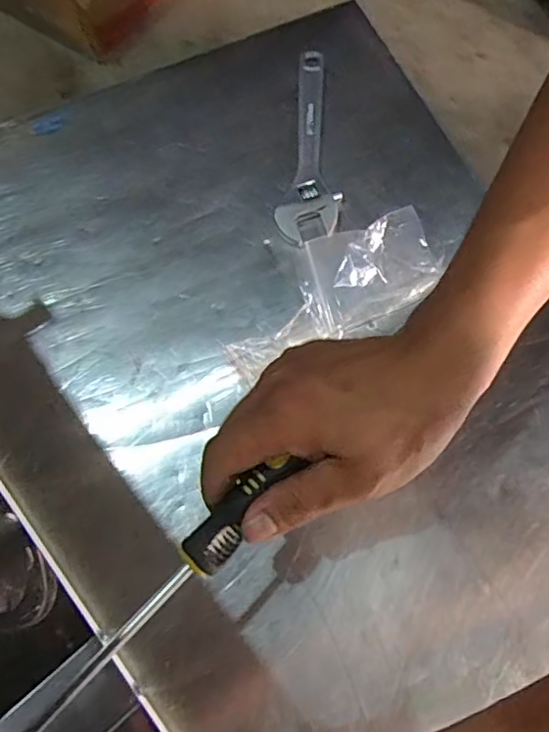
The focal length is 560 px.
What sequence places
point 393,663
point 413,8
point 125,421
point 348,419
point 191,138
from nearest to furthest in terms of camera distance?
point 348,419 → point 393,663 → point 125,421 → point 191,138 → point 413,8

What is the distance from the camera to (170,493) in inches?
16.04

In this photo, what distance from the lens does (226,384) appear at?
42.2 centimetres

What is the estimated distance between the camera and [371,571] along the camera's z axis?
392 millimetres

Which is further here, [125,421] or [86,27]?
[86,27]

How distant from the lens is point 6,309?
44.4 cm

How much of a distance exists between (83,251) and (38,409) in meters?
0.128

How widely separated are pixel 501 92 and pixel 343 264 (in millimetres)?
1269

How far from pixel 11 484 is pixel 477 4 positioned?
1622 millimetres

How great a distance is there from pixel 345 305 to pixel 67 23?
120.9 cm

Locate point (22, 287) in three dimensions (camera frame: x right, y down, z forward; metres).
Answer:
(-0.195, -0.062, 0.448)

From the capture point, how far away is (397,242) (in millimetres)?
441

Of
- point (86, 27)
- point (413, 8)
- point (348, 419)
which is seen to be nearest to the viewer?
point (348, 419)

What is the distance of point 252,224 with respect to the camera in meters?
0.459

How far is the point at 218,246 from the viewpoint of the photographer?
0.457 metres

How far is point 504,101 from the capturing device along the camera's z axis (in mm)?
1383

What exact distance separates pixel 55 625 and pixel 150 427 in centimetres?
23.6

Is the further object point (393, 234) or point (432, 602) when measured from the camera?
point (393, 234)

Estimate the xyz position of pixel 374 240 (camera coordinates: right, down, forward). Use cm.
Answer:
(8.0, -10.0, 43.9)

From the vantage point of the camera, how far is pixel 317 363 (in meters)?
0.264

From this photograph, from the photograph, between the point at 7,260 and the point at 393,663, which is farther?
the point at 7,260

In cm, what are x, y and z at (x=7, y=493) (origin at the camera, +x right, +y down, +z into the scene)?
(-18.5, 8.8, 41.2)

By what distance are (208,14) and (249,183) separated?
1221 mm
